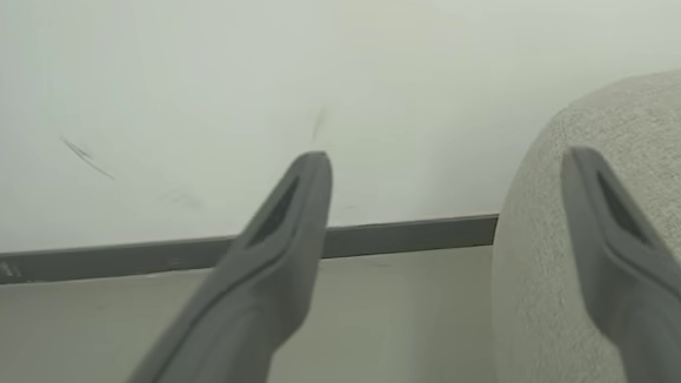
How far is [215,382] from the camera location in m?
0.07

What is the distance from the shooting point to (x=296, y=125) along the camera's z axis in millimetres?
697

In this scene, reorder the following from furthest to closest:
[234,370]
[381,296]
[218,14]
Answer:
1. [381,296]
2. [218,14]
3. [234,370]

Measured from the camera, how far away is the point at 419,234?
30.71 inches

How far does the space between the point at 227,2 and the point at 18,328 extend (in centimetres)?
49.4

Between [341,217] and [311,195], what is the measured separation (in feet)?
2.20

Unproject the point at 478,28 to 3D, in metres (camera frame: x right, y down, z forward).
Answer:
(0.146, -0.174, 0.610)

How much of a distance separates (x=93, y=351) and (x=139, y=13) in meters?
0.40

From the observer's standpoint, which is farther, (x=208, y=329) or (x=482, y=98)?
(x=482, y=98)

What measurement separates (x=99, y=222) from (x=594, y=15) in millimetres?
655

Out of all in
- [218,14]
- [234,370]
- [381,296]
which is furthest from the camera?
[381,296]

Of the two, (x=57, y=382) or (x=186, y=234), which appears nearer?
(x=57, y=382)

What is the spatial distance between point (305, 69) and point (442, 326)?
337mm

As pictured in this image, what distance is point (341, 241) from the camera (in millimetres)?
789

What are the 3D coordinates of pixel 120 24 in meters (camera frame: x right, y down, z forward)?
(-0.227, -0.175, 0.643)

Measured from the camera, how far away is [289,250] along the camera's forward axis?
0.09 metres

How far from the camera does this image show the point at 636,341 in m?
0.08

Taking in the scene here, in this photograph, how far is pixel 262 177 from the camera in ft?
2.44

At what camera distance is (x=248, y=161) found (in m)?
0.73

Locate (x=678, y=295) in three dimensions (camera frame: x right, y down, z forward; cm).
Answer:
(4.6, 1.4, 7.5)

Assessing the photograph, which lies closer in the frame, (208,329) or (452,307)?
(208,329)

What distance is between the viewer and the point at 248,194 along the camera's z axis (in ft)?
2.48

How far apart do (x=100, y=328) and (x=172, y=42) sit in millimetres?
367
